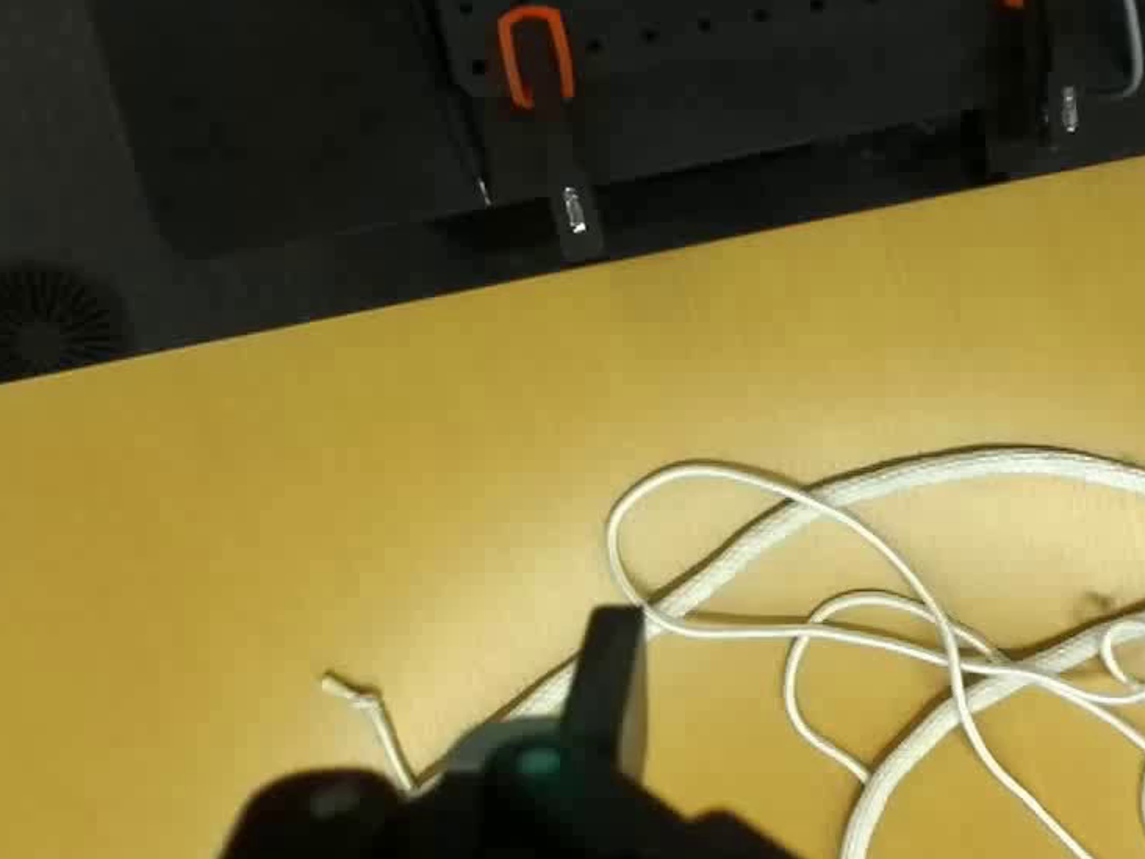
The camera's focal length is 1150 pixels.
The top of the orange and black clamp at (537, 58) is six centimetres above the work surface.
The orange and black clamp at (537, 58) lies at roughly fifty centimetres from the camera.
